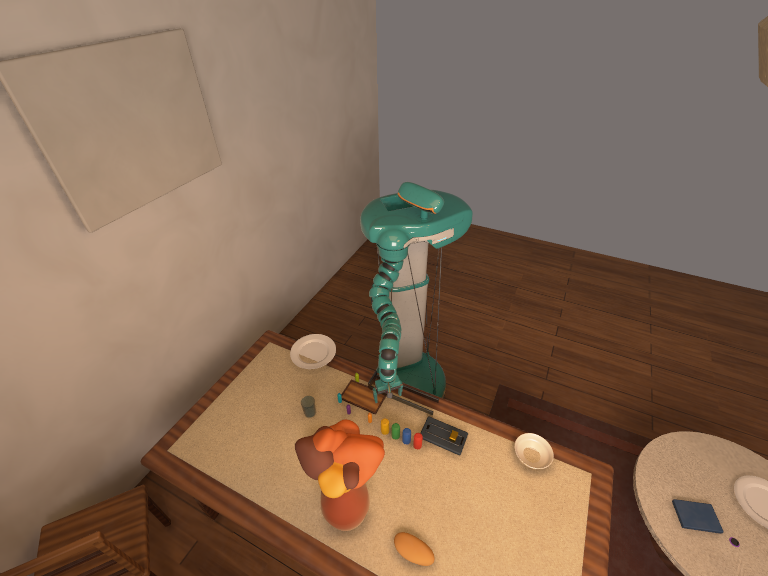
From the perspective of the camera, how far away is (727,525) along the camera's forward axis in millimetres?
1951

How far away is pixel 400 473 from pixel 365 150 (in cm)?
319.7

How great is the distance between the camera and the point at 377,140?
4277 mm

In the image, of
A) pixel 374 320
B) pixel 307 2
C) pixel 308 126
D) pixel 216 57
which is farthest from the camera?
pixel 374 320

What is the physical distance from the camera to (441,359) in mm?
3356

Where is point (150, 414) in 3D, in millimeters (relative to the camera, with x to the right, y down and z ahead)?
(-1482, 803, 2532)

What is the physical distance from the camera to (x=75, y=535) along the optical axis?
6.457ft

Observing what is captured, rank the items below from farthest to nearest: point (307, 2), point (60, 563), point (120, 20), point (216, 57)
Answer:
point (307, 2) → point (216, 57) → point (60, 563) → point (120, 20)

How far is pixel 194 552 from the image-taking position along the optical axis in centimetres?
229.9

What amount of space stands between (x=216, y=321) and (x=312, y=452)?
5.873 ft

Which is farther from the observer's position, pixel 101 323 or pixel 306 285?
pixel 306 285

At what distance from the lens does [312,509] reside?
1768 mm

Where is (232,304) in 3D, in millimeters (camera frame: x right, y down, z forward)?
(-1115, 121, 2935)

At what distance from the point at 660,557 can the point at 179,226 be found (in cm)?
332.6

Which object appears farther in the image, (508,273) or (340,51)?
(508,273)

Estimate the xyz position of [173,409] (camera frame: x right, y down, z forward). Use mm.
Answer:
(-1424, 822, 2698)

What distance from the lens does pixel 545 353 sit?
3392 millimetres

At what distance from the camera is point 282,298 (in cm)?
349.8

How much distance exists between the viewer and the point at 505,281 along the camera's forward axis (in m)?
4.128

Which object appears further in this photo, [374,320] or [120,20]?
[374,320]

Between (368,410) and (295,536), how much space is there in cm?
66.2

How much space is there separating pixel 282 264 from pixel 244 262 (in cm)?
46.3

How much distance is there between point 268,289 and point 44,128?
186.4cm
